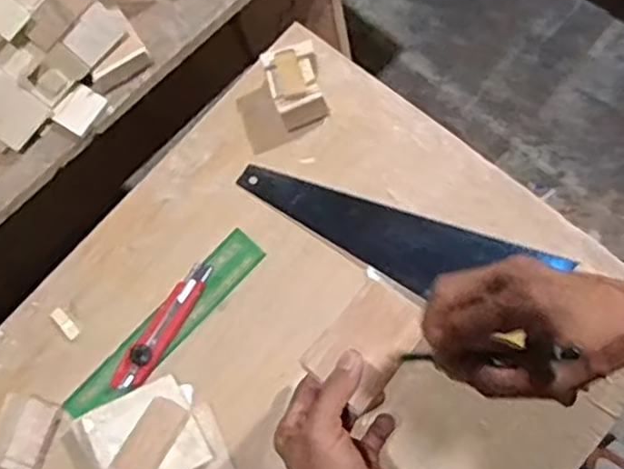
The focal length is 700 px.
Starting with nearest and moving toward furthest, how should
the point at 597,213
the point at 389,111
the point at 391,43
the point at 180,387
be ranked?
the point at 180,387
the point at 389,111
the point at 597,213
the point at 391,43

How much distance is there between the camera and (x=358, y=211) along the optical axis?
28.73 inches

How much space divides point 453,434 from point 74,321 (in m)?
0.405

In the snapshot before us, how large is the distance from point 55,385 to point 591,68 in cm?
139.8

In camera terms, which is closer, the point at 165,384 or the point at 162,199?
the point at 165,384

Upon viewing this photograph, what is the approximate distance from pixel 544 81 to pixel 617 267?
106.4 centimetres

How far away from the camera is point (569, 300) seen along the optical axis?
1.338 feet

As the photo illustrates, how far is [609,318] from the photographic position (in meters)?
0.408

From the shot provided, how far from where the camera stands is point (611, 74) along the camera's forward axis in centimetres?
162.1

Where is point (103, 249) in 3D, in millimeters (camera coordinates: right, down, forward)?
(-226, 17, 761)

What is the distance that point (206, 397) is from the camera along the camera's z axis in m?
0.691

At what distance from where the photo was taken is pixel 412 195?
730 mm

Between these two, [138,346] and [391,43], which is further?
[391,43]

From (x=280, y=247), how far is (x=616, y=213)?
102.8 centimetres

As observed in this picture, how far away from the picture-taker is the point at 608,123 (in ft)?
5.223

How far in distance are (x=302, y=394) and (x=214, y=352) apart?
20.0 centimetres

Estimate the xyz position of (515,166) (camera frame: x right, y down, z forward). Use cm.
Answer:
(45.3, -15.0, 155.9)

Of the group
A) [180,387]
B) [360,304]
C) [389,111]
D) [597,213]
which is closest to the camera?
[360,304]

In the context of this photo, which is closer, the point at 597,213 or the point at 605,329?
the point at 605,329

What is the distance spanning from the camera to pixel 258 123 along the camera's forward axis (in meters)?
0.790

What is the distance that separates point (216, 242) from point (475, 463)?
0.340 meters

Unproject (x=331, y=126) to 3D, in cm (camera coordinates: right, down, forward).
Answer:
(2.1, -11.8, 77.5)

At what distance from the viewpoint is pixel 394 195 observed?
2.405 ft
